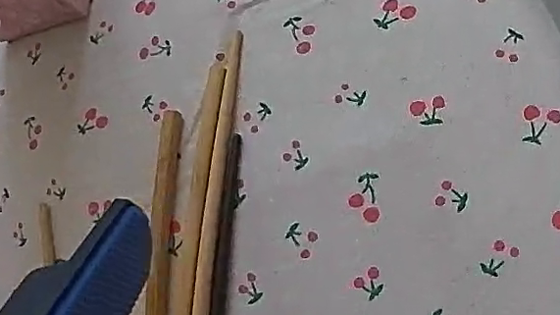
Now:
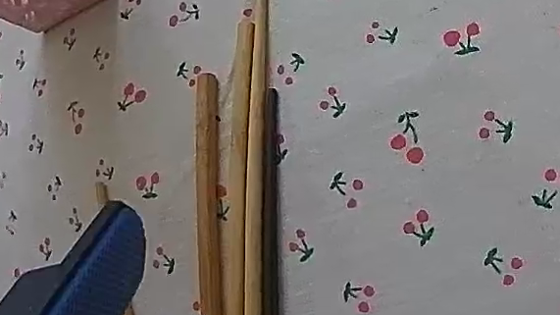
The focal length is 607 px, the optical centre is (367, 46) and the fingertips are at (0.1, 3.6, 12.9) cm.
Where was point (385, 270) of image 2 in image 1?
out of view
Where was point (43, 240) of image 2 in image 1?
out of view
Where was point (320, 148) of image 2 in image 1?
[278, 198]
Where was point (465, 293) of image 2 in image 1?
out of view
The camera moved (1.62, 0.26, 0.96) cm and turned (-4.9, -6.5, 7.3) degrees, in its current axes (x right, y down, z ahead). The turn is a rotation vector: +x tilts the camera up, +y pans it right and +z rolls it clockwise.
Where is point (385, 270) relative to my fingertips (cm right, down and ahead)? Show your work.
Same point in image 1: out of view, so can't triangulate
Estimated depth ≈ 20.6 cm
Right of the camera ≈ 0.6 cm
Down from the camera ≈ 8.0 cm
Offset = (right, down, depth) − fingertips = (0.6, 8.0, 20.6) − (0.1, 3.6, 12.9) = (0.5, 4.4, 7.7) cm
If I closed now, would that point be between the fingertips? no
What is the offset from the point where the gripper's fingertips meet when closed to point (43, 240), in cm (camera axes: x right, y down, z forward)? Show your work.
Same point in image 1: out of view, so can't triangulate
Estimated depth ≈ 27.5 cm
Right of the camera ≈ -17.1 cm
Down from the camera ≈ 10.2 cm
Offset = (right, down, depth) − fingertips = (-17.1, 10.2, 27.5) − (0.1, 3.6, 12.9) = (-17.2, 6.6, 14.6) cm
If I closed now, would that point be between the fingertips? no
